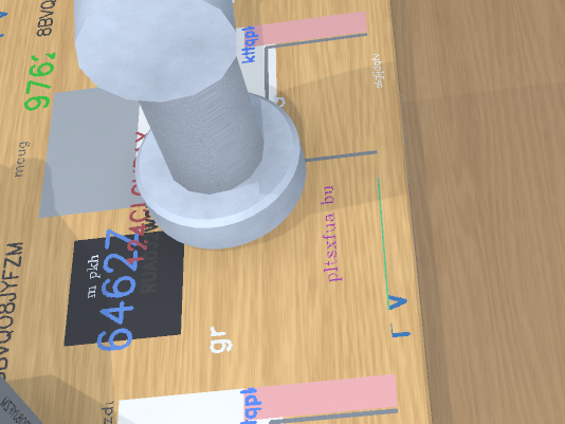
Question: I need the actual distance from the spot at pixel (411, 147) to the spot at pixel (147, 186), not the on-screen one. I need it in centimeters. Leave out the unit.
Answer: 98.8

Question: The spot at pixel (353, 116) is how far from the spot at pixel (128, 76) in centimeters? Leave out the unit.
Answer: 23.1

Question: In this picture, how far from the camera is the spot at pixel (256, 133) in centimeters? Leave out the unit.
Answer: 75.6

